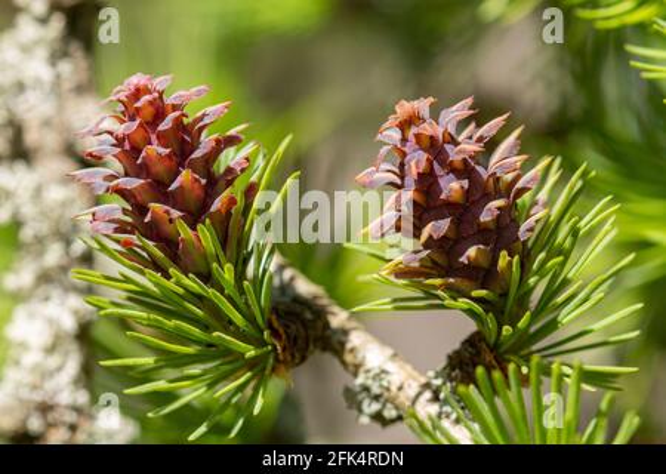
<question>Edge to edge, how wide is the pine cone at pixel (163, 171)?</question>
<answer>approximately 19 millimetres</answer>
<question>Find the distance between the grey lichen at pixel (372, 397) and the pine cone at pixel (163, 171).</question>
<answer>approximately 39 millimetres</answer>
